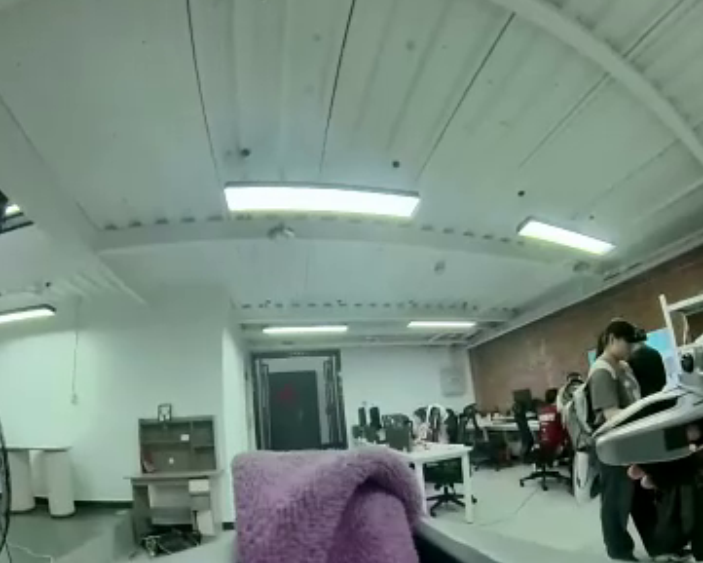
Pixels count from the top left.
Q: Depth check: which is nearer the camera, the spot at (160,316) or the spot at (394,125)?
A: the spot at (394,125)
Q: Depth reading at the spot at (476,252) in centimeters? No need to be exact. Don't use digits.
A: three hundred centimetres
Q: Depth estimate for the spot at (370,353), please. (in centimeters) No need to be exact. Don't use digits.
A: five hundred thirty-seven centimetres
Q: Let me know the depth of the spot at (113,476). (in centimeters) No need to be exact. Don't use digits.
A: two hundred twenty-nine centimetres
